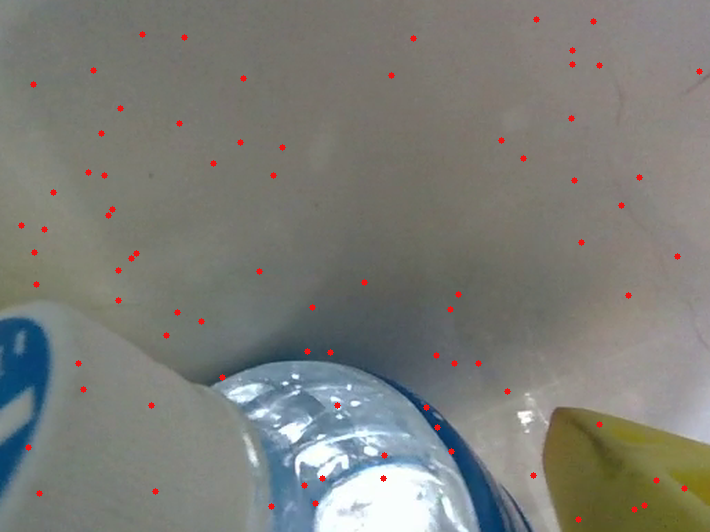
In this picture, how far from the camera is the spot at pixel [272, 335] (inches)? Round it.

I'd say 3 in.

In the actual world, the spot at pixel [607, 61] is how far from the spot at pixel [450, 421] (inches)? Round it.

Roughly 3 in.

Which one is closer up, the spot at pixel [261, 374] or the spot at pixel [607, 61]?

The spot at pixel [607, 61] is the nearer one.

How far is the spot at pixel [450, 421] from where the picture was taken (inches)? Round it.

It's 5 in away.

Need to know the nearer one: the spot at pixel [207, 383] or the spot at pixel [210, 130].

The spot at pixel [210, 130] is in front.

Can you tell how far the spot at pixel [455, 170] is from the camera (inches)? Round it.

The camera is 3 in from the spot at pixel [455, 170].

